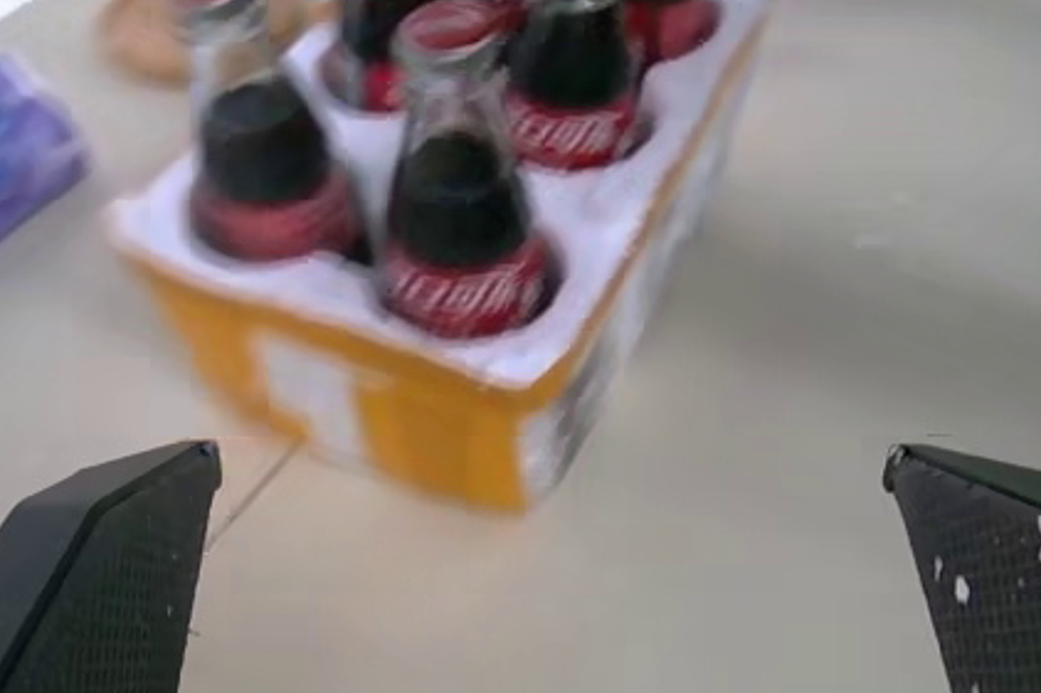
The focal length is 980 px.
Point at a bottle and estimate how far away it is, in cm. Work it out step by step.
Location: (462, 260)
Edges: (407, 19), (481, 336)
Size in pixels = √((481 - 407)² + (336 - 19)²) = 326 px
Actual size ≈ 9.5 cm
Distance = focal length × actual size / size in pixels = 980 × 9.5 / 326 = 28.6 cm
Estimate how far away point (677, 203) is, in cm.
37.1
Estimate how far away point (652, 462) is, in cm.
37.3
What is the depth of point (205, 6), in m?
0.275
